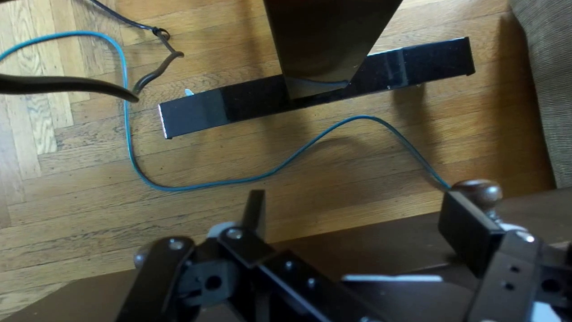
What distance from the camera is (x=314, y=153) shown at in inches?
30.40

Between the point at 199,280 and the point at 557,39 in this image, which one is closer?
the point at 199,280

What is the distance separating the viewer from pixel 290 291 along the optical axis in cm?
8.2

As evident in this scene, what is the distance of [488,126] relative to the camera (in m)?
0.748

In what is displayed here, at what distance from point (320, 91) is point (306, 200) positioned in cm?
29.0

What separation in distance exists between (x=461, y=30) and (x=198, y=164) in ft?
2.220

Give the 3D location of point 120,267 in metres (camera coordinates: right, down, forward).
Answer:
(-0.403, 0.259, 0.809)

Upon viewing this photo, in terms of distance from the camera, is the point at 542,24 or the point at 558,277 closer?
the point at 558,277

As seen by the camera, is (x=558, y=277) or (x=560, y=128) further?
(x=560, y=128)

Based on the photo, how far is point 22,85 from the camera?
0.518ft

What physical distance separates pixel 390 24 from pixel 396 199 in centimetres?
40.1

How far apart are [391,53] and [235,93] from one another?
303mm

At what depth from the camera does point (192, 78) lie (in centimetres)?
78.5

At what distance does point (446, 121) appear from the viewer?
753 millimetres

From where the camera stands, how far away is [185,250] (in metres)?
0.106

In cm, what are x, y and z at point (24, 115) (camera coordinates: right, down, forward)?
(-63.9, -11.1, 81.5)

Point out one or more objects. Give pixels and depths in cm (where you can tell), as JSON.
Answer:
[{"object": "dark stand", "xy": [313, 89]}, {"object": "round knob", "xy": [477, 192], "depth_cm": 17.9}]

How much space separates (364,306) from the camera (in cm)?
7.4
